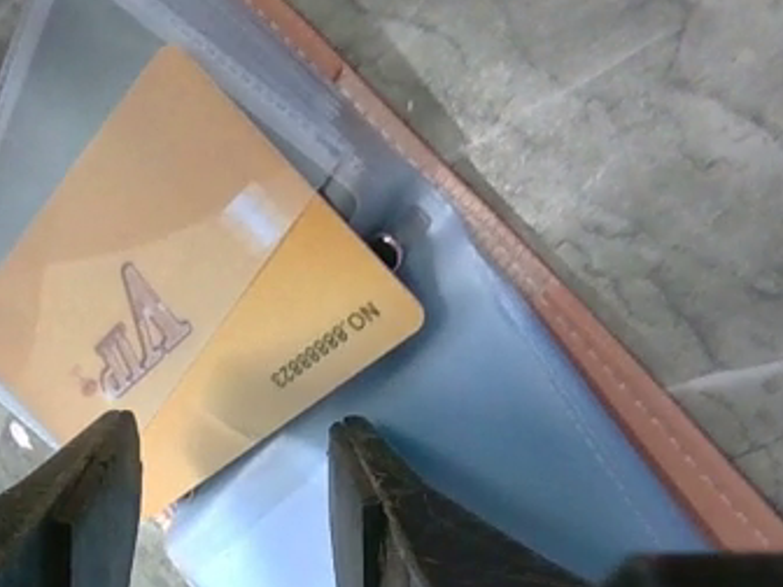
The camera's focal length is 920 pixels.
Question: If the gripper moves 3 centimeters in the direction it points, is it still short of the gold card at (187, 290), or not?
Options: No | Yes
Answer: No

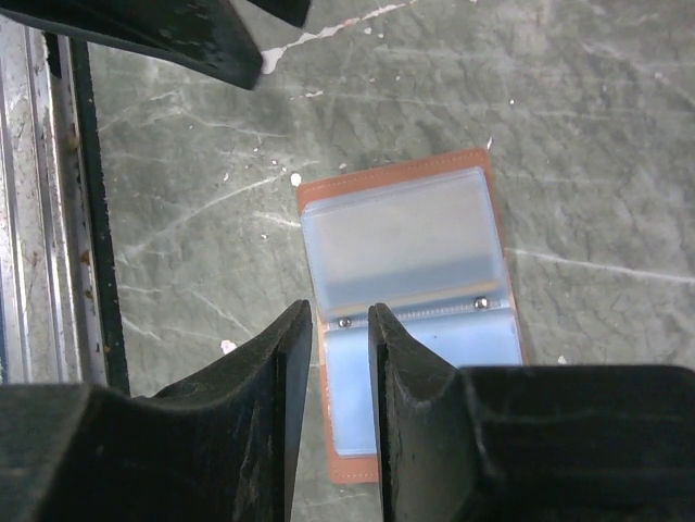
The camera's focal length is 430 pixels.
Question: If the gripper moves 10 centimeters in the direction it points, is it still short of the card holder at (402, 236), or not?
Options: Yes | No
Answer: No

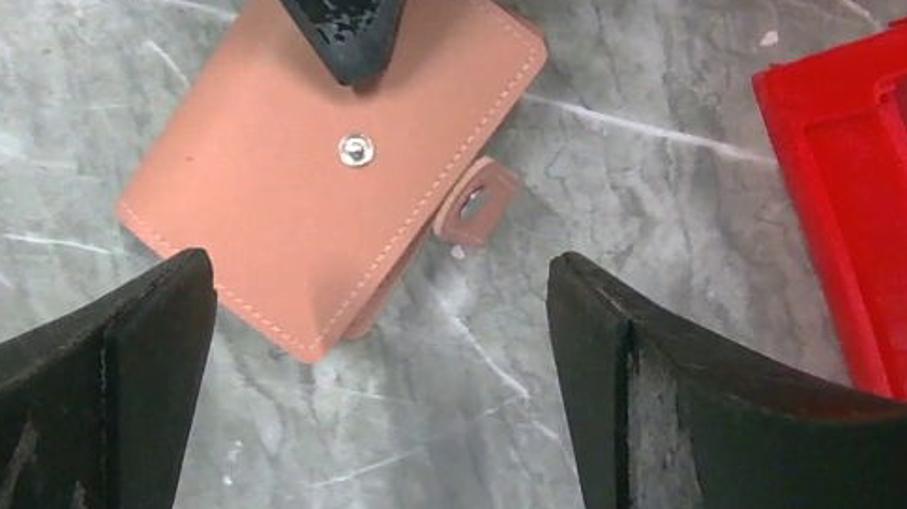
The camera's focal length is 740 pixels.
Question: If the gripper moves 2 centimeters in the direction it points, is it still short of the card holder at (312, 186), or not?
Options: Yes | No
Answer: Yes

